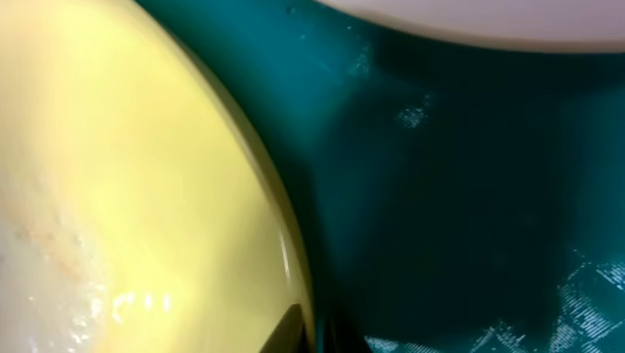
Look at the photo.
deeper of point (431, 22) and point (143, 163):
point (143, 163)
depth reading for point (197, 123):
3.8 inches
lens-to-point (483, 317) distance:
3.4 inches
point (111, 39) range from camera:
4.0 inches
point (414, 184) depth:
3.4 inches
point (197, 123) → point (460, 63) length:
2.5 inches
